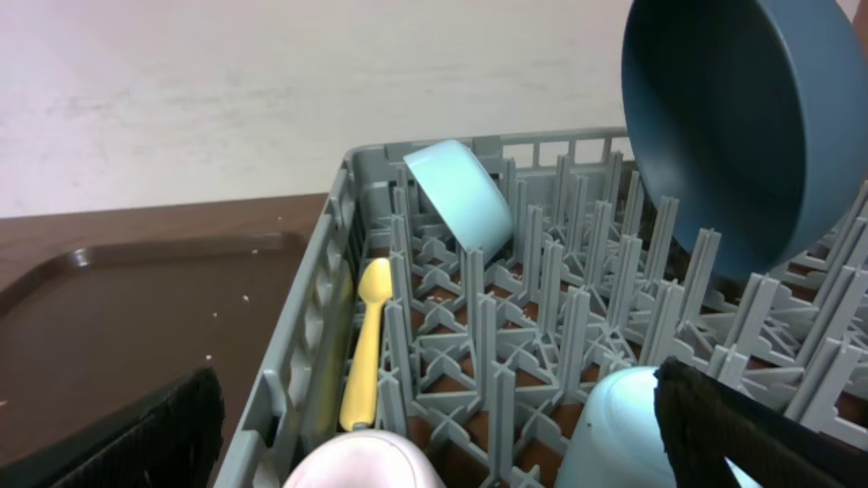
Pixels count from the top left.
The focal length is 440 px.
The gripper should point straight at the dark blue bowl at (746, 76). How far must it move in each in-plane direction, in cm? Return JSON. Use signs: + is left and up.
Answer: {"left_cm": -21.5, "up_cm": 5.0}
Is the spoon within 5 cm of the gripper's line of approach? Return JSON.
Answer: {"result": false}
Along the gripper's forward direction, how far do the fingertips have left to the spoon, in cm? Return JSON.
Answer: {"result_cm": 24.6}
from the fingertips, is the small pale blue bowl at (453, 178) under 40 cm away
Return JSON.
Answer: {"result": true}
